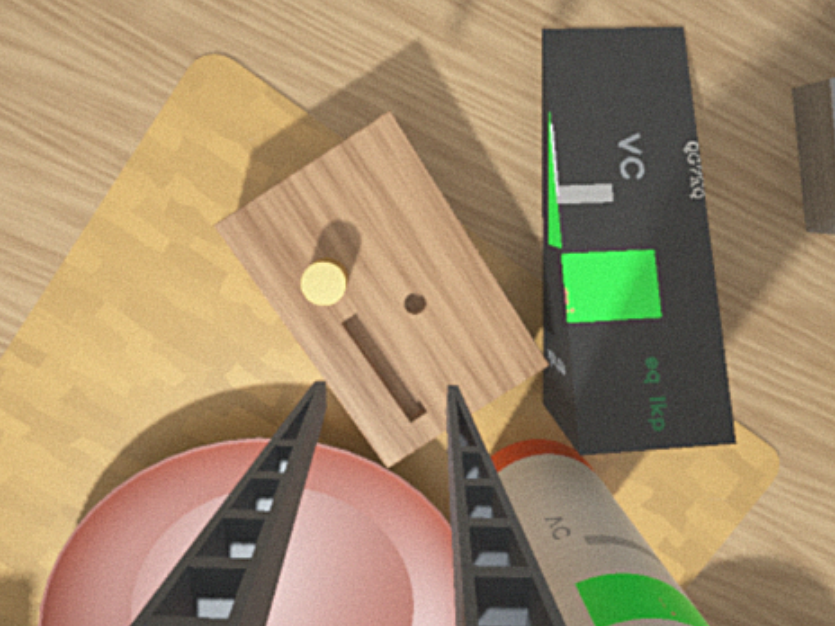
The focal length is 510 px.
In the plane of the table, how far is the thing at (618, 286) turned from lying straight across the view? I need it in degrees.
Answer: About 88 degrees
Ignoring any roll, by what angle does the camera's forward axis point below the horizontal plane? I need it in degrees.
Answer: About 76 degrees
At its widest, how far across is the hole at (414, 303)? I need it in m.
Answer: About 0.01 meters
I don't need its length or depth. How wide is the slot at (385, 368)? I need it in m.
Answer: About 0.01 meters
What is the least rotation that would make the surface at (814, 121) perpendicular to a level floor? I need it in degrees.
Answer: About 0 degrees
